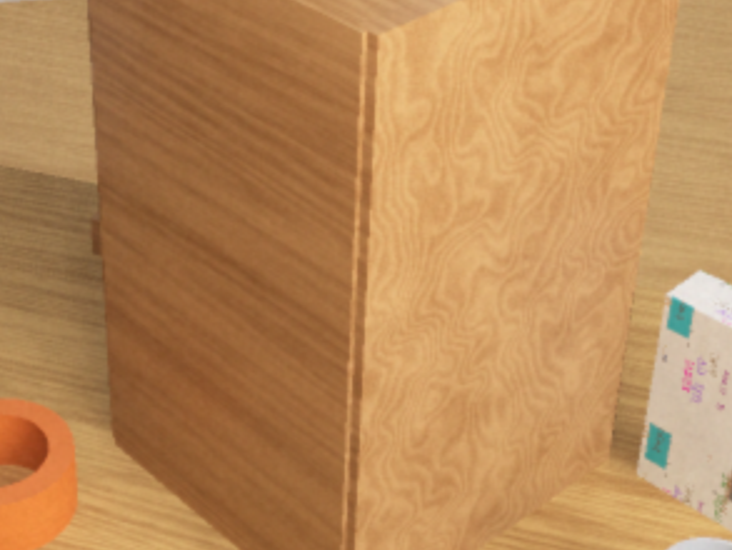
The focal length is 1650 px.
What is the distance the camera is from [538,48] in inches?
36.79

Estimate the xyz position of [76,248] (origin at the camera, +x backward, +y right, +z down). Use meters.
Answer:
(-1.417, -0.251, -0.022)

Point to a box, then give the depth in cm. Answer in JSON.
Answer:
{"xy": [725, 401], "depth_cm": 113.2}

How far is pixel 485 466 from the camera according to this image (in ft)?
3.63

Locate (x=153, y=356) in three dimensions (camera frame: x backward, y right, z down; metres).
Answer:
(-1.122, -0.145, 0.056)

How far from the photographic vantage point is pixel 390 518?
1.05 meters

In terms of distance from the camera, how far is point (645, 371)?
4.324 feet

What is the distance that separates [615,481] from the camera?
1215 millimetres

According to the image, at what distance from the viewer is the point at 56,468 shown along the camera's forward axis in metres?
1.12

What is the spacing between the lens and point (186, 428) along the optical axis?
112.8 cm

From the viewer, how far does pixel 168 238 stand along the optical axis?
104.7cm
